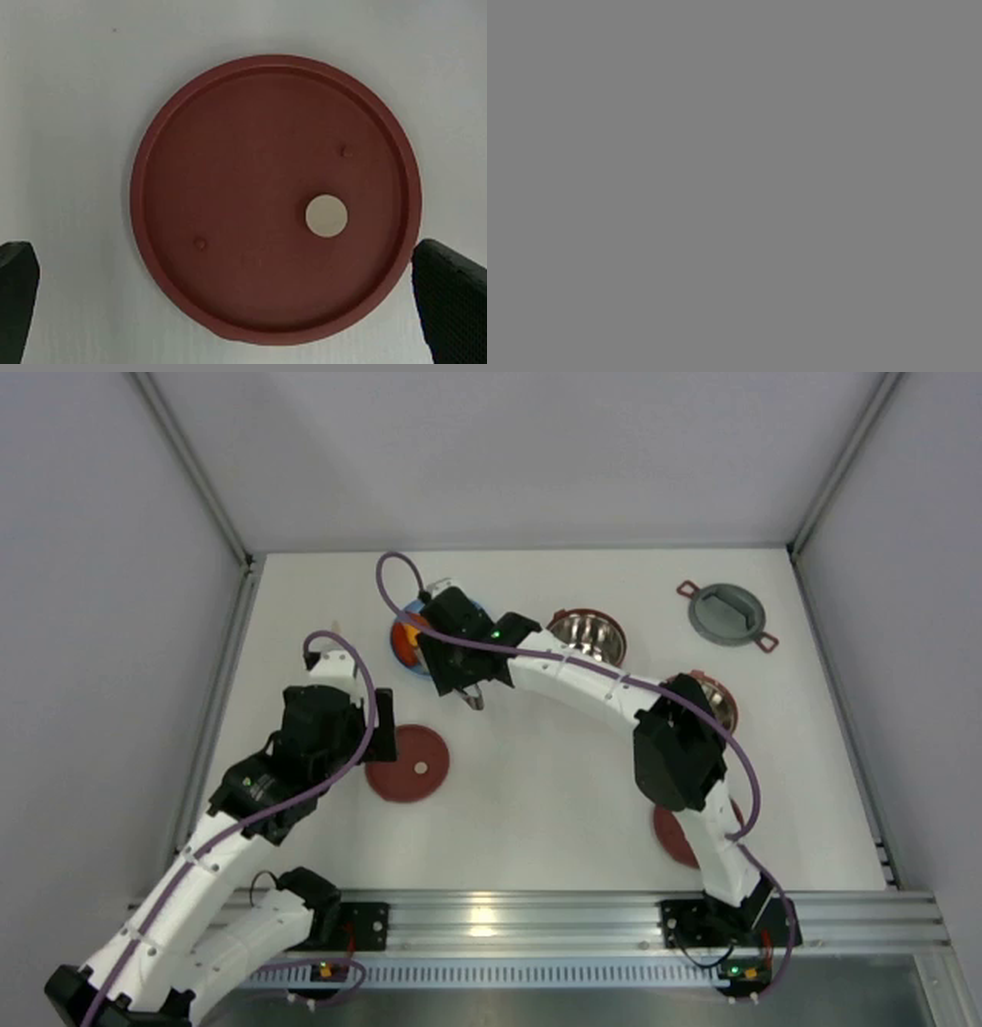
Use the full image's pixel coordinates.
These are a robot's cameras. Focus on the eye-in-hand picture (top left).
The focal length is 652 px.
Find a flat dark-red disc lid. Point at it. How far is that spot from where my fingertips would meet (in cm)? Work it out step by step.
Where the fingertips would meet: at (218, 257), depth ≈ 14.9 cm
Flat dark-red disc lid: at (248, 157), depth ≈ 33.3 cm
Ahead = object depth - fingertip depth = 33.3 - 14.9 = 18.4 cm
Right of the fingertips ≈ 1.6 cm
Down from the fingertips ≈ -2.8 cm
Distance = sqrt(ahead^2 + right^2 + down^2) = sqrt(18.4^2 + 1.6^2 + (-2.8)^2) = 18.7 cm
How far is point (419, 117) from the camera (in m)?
0.340
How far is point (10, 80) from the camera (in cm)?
33.8
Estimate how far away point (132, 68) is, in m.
0.340
